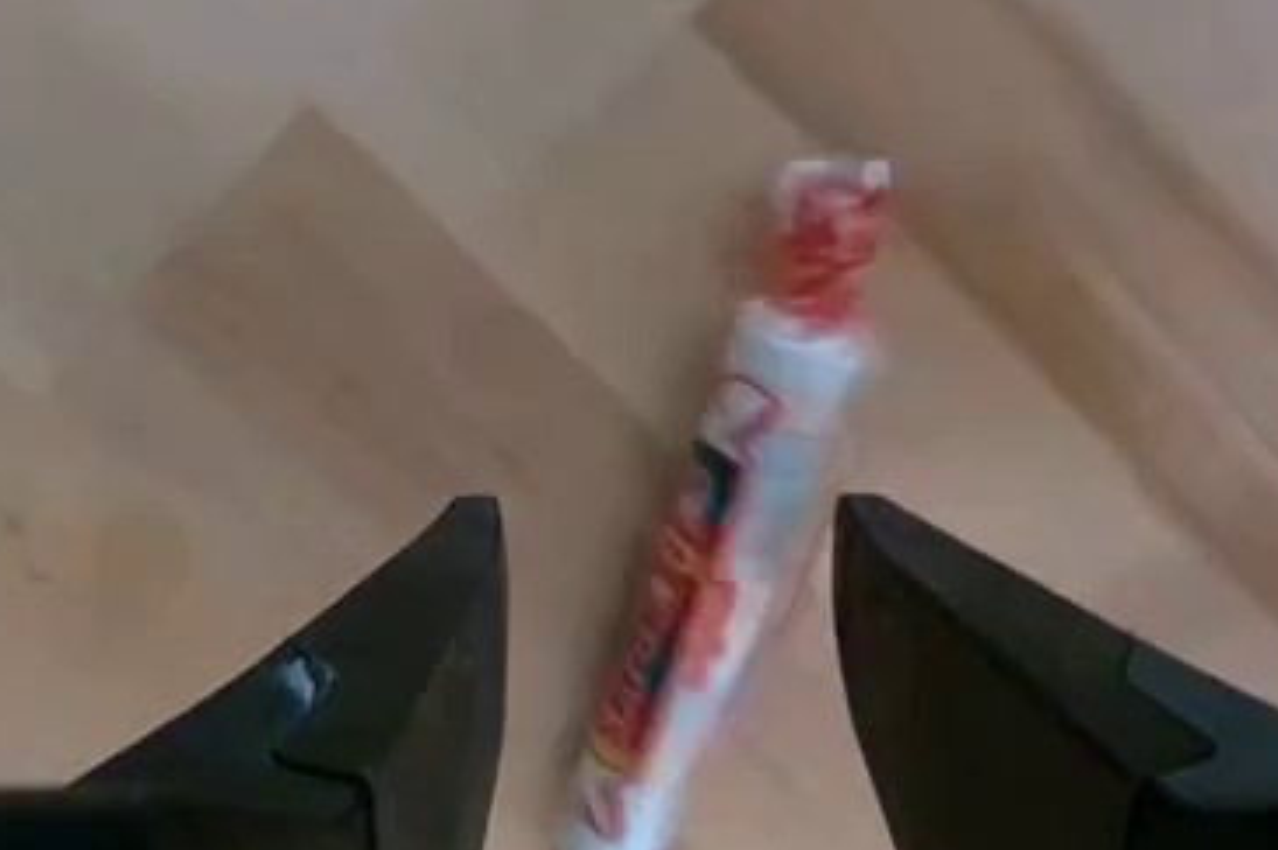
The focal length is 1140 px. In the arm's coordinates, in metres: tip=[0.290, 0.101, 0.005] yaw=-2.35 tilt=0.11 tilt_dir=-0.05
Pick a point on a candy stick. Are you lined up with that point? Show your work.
Candy stick: at (709, 582)
Where the gripper would land: (698, 527)
Offset right in the image ≈ 0.001 m
Offset up in the image ≈ -0.006 m
Image right, in the arm's axes = (cos(yaw), sin(yaw)) = (cos(-2.35), sin(-2.35)) = (-0.703, -0.711)
Image up, in the arm's axes = (-sin(yaw), cos(yaw)) = (0.711, -0.703)
Move = offset right × image right + offset up × image up = 0.001 × (-0.703, -0.711) + (-0.006) × (0.711, -0.703) = (-0.005, 0.004) m
Target = tip + move = (0.290, 0.101) + (-0.005, 0.004) = (0.285, 0.105) m
Distance to move = √((-0.005)² + 0.004²) = 0.006 m
Lined up (within 0.02 m)? 0.006 < 0.02, so yes
